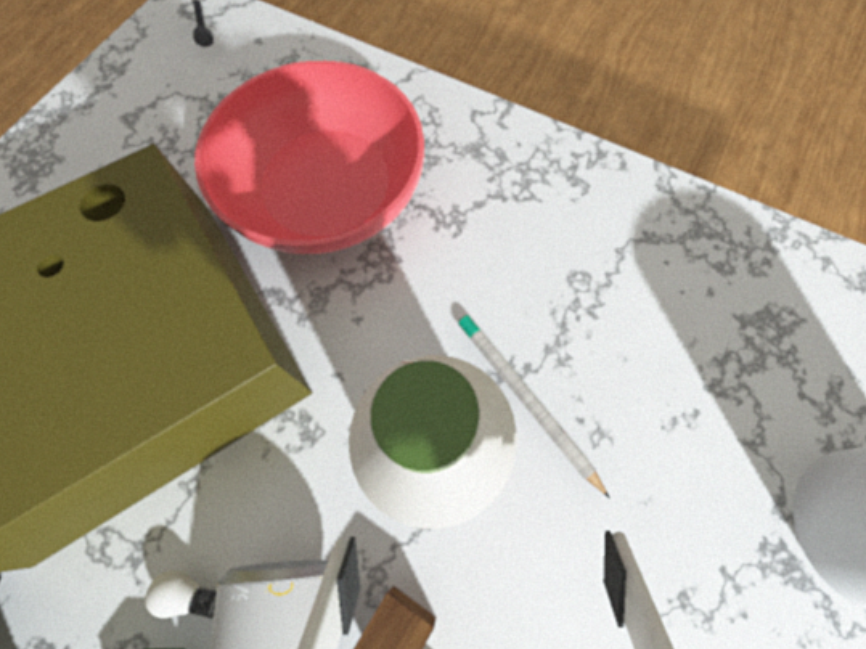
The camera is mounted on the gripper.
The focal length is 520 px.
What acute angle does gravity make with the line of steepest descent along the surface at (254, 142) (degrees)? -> 46°.
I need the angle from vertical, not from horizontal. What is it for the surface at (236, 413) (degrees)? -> 0°.
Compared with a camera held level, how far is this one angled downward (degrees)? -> 71°.
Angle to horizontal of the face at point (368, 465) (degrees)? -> 61°.
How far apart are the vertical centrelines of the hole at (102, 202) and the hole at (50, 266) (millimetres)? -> 41 mm.
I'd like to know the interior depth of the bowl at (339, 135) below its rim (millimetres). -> 38 mm.
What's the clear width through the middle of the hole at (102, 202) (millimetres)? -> 23 mm.
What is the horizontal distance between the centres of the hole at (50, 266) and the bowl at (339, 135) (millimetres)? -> 148 mm.
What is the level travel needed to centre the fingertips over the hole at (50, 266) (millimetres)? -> 246 mm.
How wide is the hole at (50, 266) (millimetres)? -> 13 mm.
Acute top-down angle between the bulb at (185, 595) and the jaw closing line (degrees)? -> 14°.
